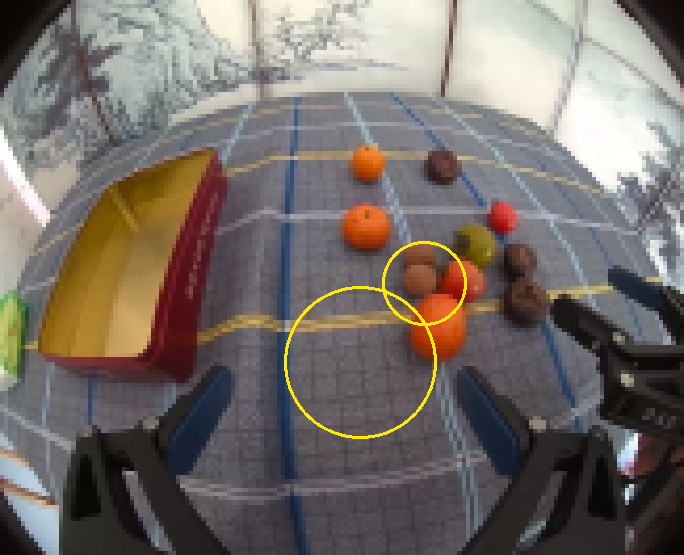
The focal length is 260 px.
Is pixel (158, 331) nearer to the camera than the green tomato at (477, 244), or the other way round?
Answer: Pixel (158, 331)
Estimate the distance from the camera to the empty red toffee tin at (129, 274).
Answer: 20.6 cm
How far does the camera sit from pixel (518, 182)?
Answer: 28.9 cm
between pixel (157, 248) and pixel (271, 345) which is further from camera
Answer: Pixel (157, 248)
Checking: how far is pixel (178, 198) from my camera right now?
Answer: 26.2 cm
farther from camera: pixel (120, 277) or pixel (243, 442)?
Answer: Pixel (120, 277)
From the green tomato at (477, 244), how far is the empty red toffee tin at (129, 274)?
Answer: 32.9 cm
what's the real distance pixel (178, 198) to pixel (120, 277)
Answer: 11.9 cm
